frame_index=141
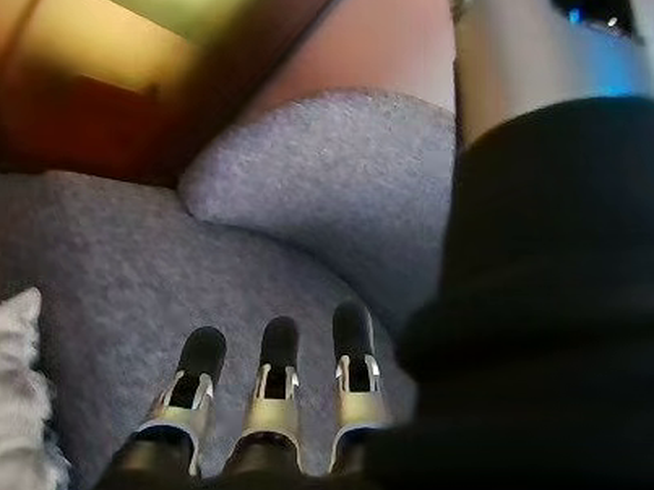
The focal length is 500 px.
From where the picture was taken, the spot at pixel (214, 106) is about 1212mm away.
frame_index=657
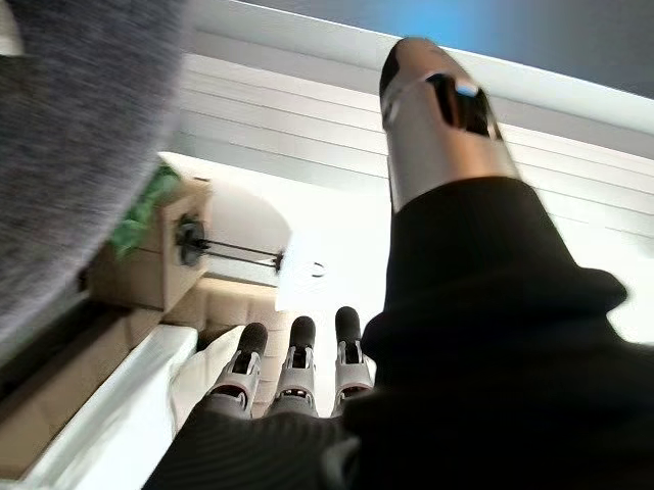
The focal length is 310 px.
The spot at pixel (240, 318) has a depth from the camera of 1539mm.
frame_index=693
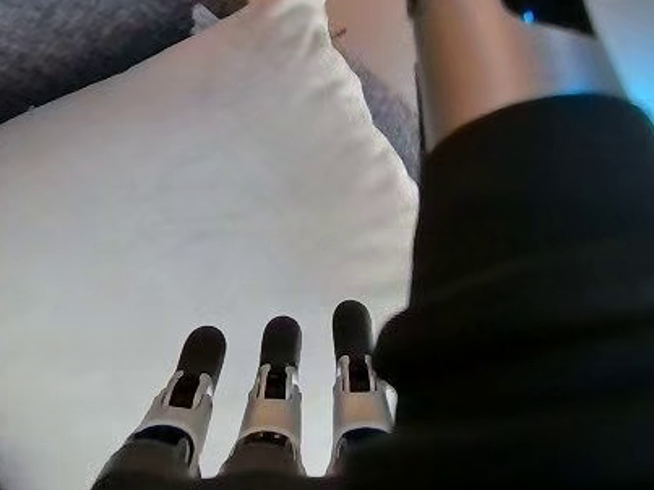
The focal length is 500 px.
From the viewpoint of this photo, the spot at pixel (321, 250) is 284mm away.
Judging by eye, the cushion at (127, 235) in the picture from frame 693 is 277mm from the camera.
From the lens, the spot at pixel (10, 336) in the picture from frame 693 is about 275mm away.
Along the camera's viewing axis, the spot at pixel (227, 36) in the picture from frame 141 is 1059mm out.
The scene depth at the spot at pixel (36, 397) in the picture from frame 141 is 410mm.
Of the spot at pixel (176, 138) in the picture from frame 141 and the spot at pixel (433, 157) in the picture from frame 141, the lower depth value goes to the spot at pixel (433, 157) in the picture from frame 141.
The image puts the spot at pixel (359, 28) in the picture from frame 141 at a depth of 1127mm.
